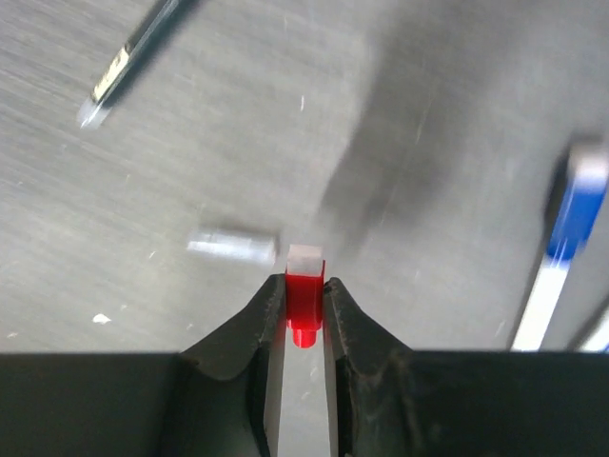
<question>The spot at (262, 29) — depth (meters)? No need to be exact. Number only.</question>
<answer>0.14</answer>
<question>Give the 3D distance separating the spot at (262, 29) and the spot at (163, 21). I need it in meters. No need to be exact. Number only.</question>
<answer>0.04</answer>
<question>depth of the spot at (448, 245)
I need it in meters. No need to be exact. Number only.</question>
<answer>0.16</answer>
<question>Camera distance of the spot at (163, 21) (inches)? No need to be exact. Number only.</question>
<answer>6</answer>
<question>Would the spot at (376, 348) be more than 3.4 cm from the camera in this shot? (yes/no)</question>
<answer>Yes.</answer>
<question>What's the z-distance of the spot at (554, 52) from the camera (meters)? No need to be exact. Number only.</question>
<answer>0.12</answer>
